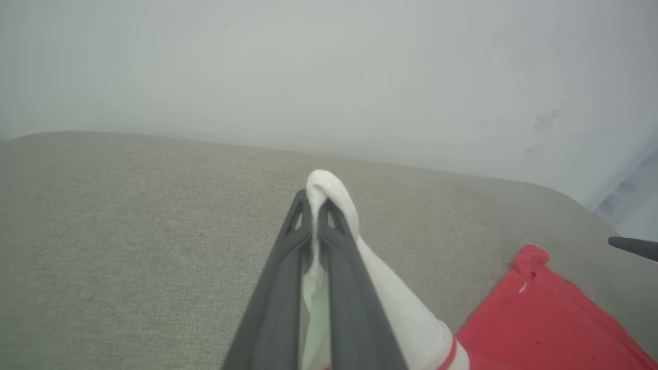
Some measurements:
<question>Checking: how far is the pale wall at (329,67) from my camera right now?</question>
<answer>55.0 cm.</answer>
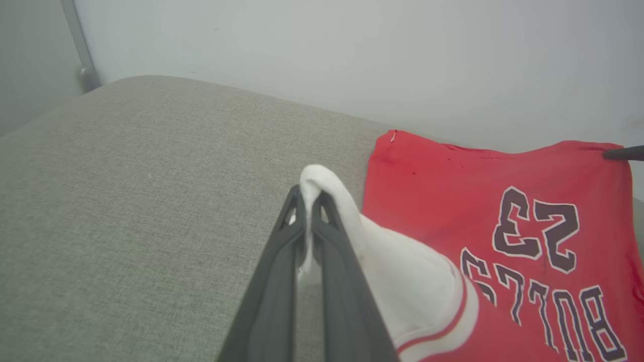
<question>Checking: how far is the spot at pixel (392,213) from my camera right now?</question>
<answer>25.7 cm.</answer>
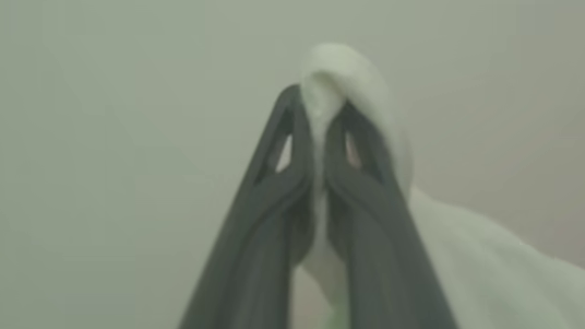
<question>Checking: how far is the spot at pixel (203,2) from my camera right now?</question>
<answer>36.9 cm.</answer>
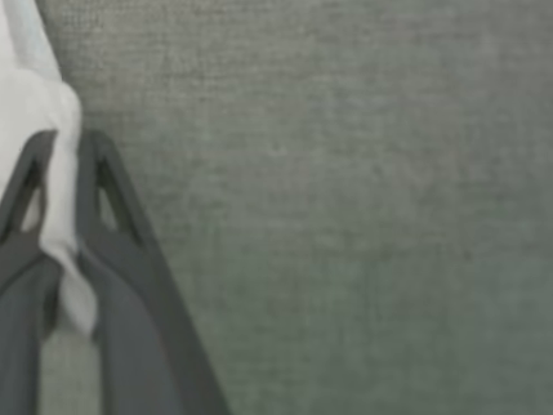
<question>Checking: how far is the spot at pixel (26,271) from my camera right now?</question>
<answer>7.4 cm.</answer>
